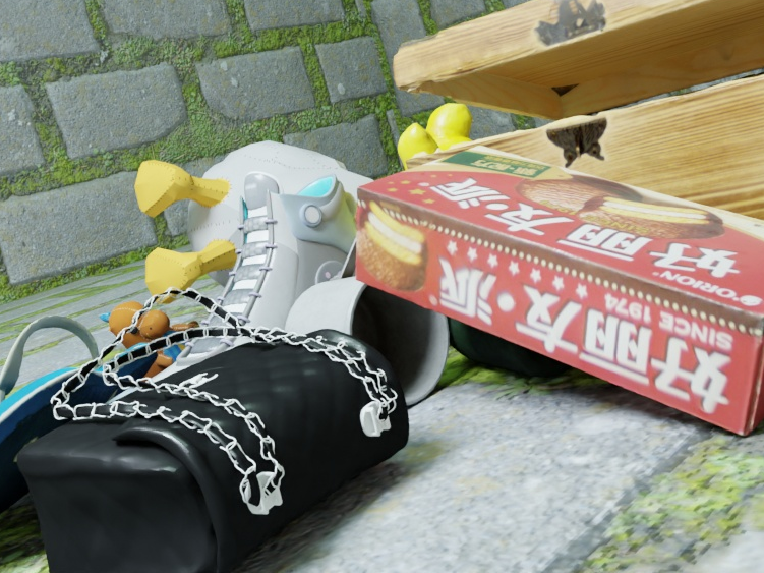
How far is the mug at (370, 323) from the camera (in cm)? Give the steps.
Edge pixels: (303, 291), (440, 376)
Actual size ≈ 10.1 cm
Size in pixels = √((440 - 303)² + (376 - 291)²) = 161 px
Focal length ≈ 930 px
Distance from the camera = focal length · actual size / size in pixels = 930 · 10.1 / 161 = 58.3 cm
